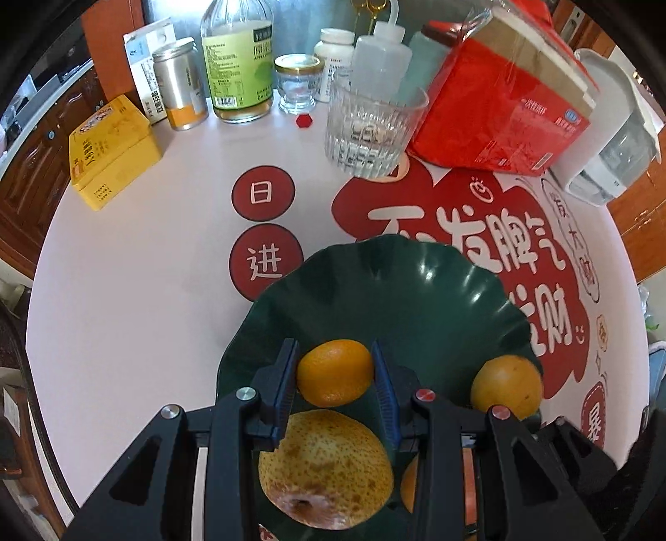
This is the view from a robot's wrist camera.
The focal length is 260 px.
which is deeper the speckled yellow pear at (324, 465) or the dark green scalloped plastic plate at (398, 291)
I think the dark green scalloped plastic plate.

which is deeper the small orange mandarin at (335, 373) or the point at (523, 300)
I think the point at (523, 300).

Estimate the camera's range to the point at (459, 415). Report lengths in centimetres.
Its depth is about 7.1 cm.

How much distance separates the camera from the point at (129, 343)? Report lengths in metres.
About 0.147 m from the camera.

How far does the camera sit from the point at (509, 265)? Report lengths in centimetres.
That's 21.6 cm.

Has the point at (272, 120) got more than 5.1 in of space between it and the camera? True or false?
true

